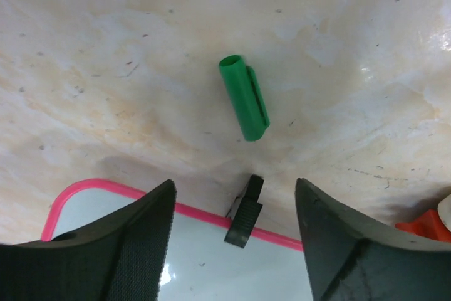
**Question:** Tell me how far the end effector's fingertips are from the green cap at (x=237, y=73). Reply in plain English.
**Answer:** Measured from the fingertips, the green cap at (x=237, y=73) is 6 cm away.

